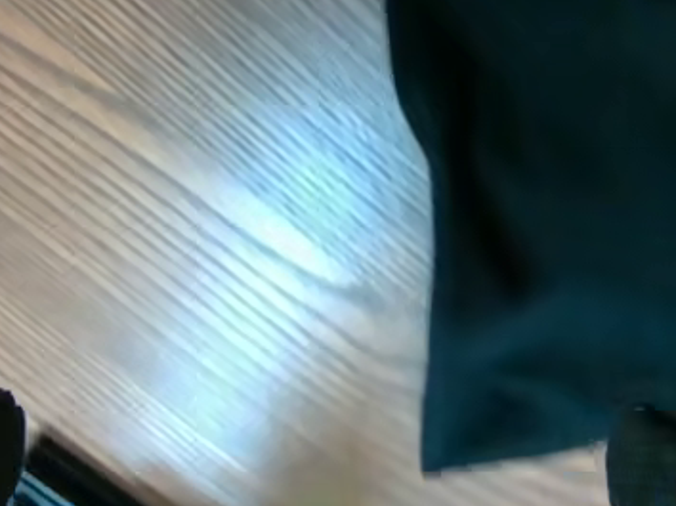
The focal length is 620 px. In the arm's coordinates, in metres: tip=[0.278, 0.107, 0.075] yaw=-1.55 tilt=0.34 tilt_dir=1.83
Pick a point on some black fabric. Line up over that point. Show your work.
Black fabric: pixel (655, 14)
Where the gripper would land: (423, 180)
Error right in the picture ≈ 0.044 m
Error up in the picture ≈ 0.048 m
Picture right, in the arm's axes = (cos(yaw), sin(yaw)) = (cos(-1.55), sin(-1.55)) = (0.021, -1.000)
Picture up, in the arm's axes = (-sin(yaw), cos(yaw)) = (1.000, 0.021)
Move = error right × picture right + error up × picture up = 0.044 × (0.021, -1.000) + 0.048 × (1.000, 0.021) = (0.049, -0.043) m
Goal = tip + move = (0.278, 0.107) + (0.049, -0.043) = (0.327, 0.064) m
Length of the move = √(0.049² + (-0.043)²) = 0.065 m
Lined up already (within 0.02 m)? 0.065 ≥ 0.02, so no
